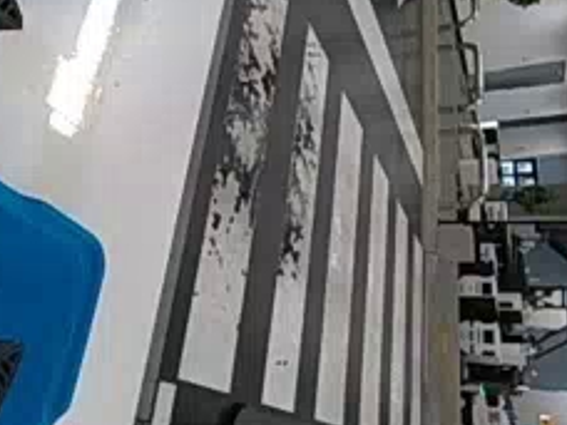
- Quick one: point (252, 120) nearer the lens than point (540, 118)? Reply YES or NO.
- YES
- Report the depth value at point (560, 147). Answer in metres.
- Along the camera's viewing axis, point (560, 147) is 10.80 m out.
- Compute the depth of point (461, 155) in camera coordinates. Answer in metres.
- The z-distance from the camera to point (461, 155) is 8.87 m.
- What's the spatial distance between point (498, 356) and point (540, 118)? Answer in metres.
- The distance separating point (498, 356) and point (540, 118) is roughly 4.73 m.
